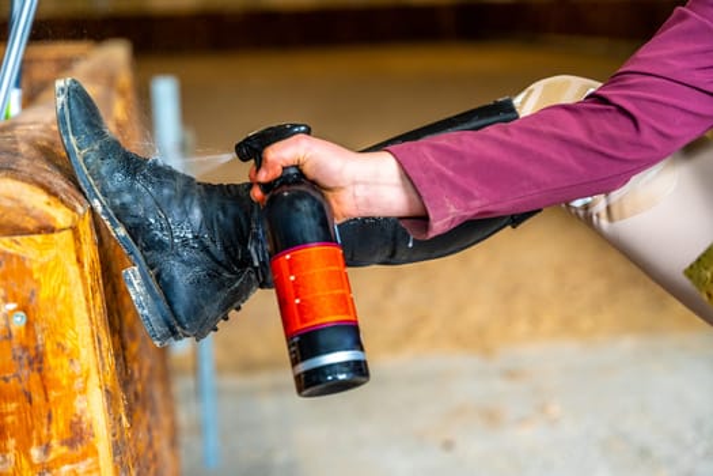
Along its longest axis, how long is the black riding boot at <207, 230>?
Approximately 0.44 m.
The boot sole at <139, 267>: how long?
Approximately 0.27 m.
Who is nearer to the camera, the trigger sprayer at <308, 276> or the black riding boot at <207, 230>?
The trigger sprayer.
how wide the spray nozzle at <265, 140> is?
Approximately 0.03 m.
Work out how long the trigger sprayer at <308, 276> is.
Approximately 0.24 m.
Width of the trigger sprayer at <308, 276> please.
Approximately 0.06 m.
